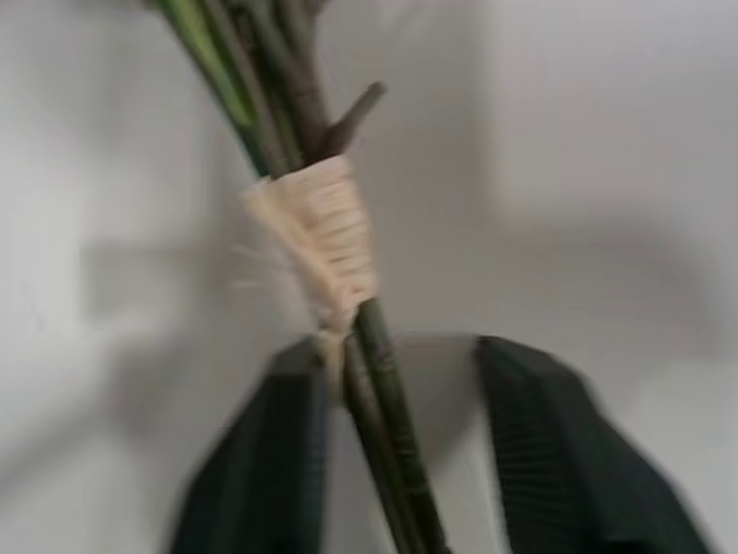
(1) what is distance between the point at (481,376) and the point at (575,181)
[1] 7.9 cm
[2] 11.9 cm
[3] 5.3 cm
[4] 3.5 cm
Solution: 4
(2) I'd like the distance from the camera to the point at (470,225).
[1] 16.7 cm
[2] 9.5 cm
[3] 29.4 cm
Solution: 2
(3) What's the camera's distance to the point at (575,181)?
[1] 9.7 cm
[2] 17.1 cm
Solution: 1
(4) So how far away from us is the point at (415,322) in this picture?
[1] 9.3 cm
[2] 4.9 cm
Solution: 1
(5) How long would a straight line from the point at (415,322) to the point at (482,141) be?
[1] 3.1 cm
[2] 6.8 cm
[3] 4.6 cm
[4] 2.1 cm
Solution: 1
